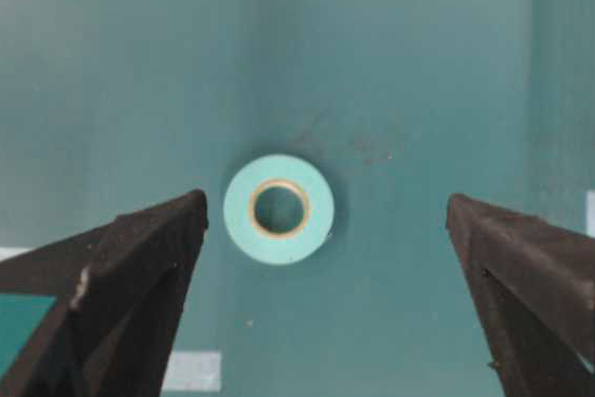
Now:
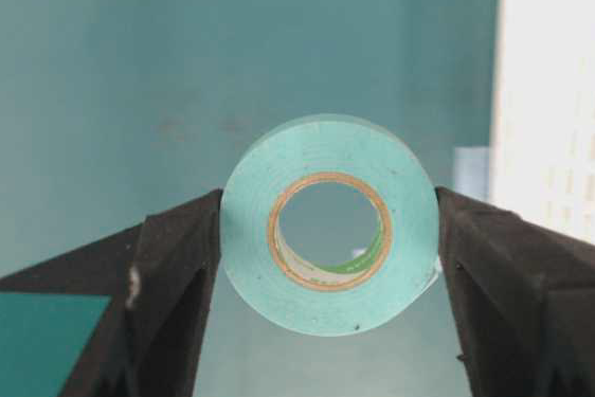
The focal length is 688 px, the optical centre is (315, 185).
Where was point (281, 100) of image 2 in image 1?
[410, 126]
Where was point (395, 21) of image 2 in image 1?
[522, 66]
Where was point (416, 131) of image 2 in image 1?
[542, 170]
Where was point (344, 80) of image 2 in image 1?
[471, 115]
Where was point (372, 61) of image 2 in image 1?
[498, 100]
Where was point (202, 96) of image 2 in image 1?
[338, 116]
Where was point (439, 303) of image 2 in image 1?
hidden
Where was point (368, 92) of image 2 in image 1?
[495, 128]
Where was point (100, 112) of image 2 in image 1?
[245, 121]
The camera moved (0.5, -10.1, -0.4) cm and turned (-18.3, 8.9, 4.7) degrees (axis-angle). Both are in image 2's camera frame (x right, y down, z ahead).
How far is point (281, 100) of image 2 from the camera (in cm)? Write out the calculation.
Match in image 1: (410, 126)
Lens distortion: small
Corrected for the turn = (410, 126) rotated by (18.3, -8.9, -4.7) degrees = (290, -112)
Disparity in y = -112 - 100 = -212 px
Pixels from centre = -112 - 185 = -297 px
Depth = (focal length * move down - pixels from centre * move ahead) / disparity = (688 * (-10.1) - (-297) * (-0.4)) / (-212) = (-6948.8 - 118.8) / (-212) = -7067.6 / (-212) = 33.3 cm
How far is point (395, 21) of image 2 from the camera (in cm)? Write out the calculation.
Match in image 1: (522, 66)
Lens distortion: small
Corrected for the turn = (522, 66) rotated by (18.3, -8.9, -4.7) degrees = (406, -188)
Disparity in y = -188 - 21 = -209 px
Pixels from centre = -188 - 185 = -373 px
Depth = (focal length * move down - pixels from centre * move ahead) / disparity = (688 * (-10.1) - (-373) * (-0.4)) / (-209) = (-6948.8 - 149.2) / (-209) = -7098 / (-209) = 34.0 cm
